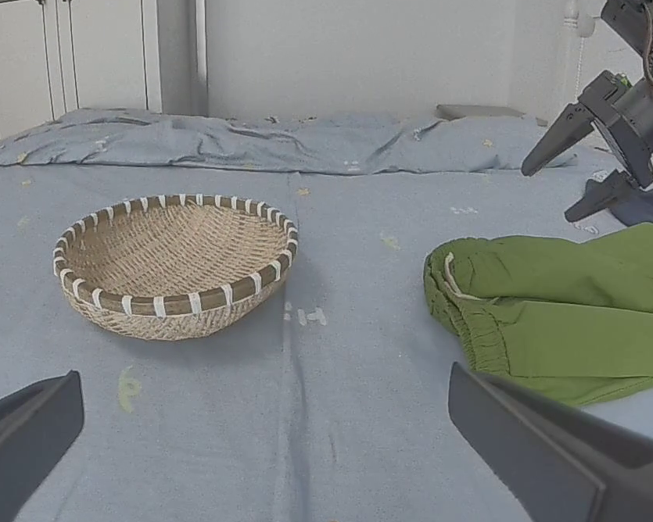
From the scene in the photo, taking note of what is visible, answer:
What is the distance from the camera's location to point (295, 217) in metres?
0.668

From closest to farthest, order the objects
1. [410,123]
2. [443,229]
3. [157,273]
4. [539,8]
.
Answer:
1. [157,273]
2. [443,229]
3. [410,123]
4. [539,8]

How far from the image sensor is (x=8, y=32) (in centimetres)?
105.1

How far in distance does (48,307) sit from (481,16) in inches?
82.67

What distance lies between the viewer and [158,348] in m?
0.382

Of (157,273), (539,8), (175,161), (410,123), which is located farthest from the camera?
(539,8)

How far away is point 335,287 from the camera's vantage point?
0.505m

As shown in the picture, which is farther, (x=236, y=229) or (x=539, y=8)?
(x=539, y=8)

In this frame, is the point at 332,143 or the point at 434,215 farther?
the point at 332,143

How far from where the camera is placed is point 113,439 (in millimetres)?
288

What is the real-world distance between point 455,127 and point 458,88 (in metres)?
1.018

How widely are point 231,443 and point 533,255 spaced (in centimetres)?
41.4

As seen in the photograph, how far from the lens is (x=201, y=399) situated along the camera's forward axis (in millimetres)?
339

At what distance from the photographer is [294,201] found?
0.731 meters

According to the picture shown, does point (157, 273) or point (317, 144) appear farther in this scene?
point (317, 144)

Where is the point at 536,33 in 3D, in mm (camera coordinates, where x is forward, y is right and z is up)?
(1559, 985, 969)

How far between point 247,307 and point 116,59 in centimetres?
128.1

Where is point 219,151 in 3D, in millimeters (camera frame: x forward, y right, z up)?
(896, -247, 252)

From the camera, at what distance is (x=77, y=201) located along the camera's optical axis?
0.665 metres

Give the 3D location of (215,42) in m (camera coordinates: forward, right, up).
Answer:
(1.641, -0.499, 0.999)

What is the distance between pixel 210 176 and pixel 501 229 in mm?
582

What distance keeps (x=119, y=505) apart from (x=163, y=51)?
1415 mm

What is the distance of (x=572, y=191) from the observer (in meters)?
0.847
